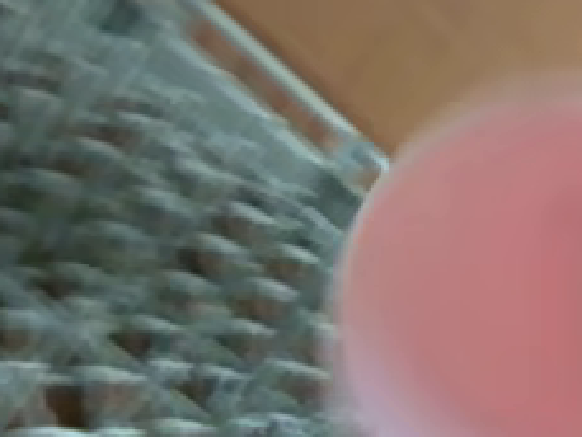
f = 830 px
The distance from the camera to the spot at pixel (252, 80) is 73.4 centimetres.
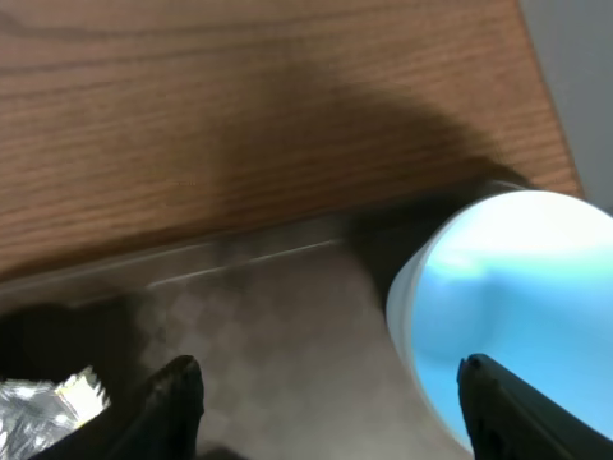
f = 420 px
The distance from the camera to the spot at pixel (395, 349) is 19.0 centimetres.
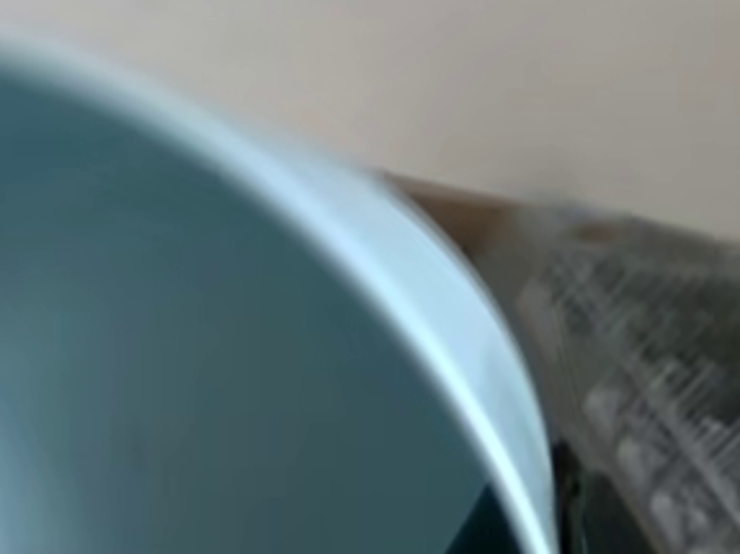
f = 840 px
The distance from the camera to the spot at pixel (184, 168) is 12.0 centimetres.
